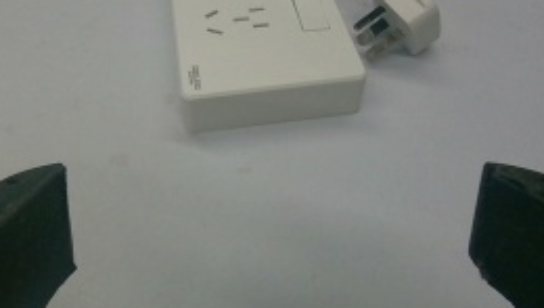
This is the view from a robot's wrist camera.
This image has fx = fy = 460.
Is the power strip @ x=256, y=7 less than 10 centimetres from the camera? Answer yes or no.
no
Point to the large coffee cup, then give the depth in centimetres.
not visible
